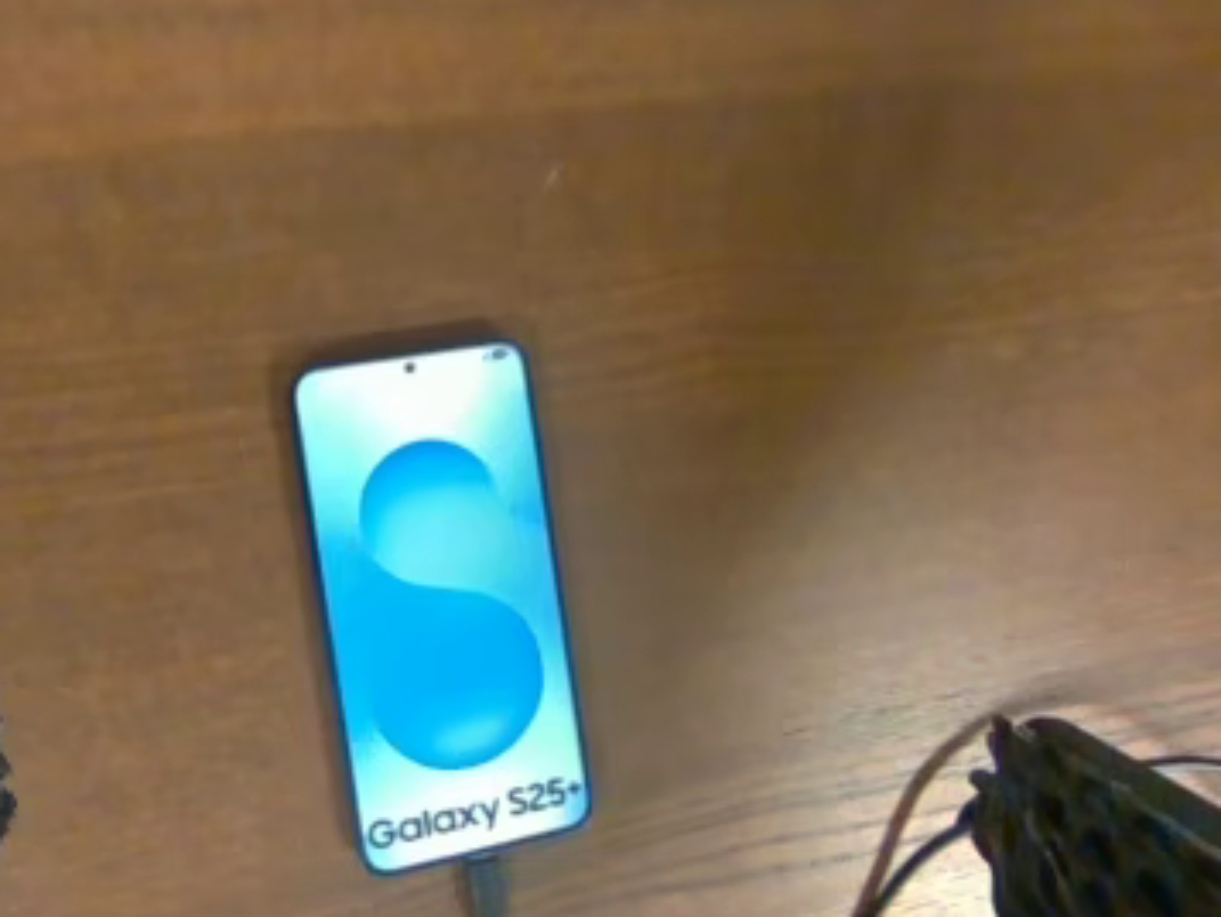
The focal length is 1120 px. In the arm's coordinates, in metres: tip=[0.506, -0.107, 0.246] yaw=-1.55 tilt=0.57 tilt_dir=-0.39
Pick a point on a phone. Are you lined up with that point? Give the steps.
Phone: at (415, 422)
Spot straight below the gripper: (300, 535)
Gap right in the picture ≈ 0.034 m
Gap up in the picture ≈ 0.035 m
Picture right, in the arm's axes = (cos(yaw), sin(yaw)) = (cos(-1.55), sin(-1.55)) = (0.021, -1.000)
Picture up, in the arm's axes = (-sin(yaw), cos(yaw)) = (1.000, 0.021)
Move = gap right × picture right + gap up × picture up = 0.034 × (0.021, -1.000) + 0.035 × (1.000, 0.021) = (0.036, -0.033) m
New position = tip + move = (0.506, -0.107) + (0.036, -0.033) = (0.542, -0.140) m
Distance to move = √(0.036² + (-0.033)²) = 0.049 m
Lined up (within 0.02 m)? 0.049 ≥ 0.02, so no
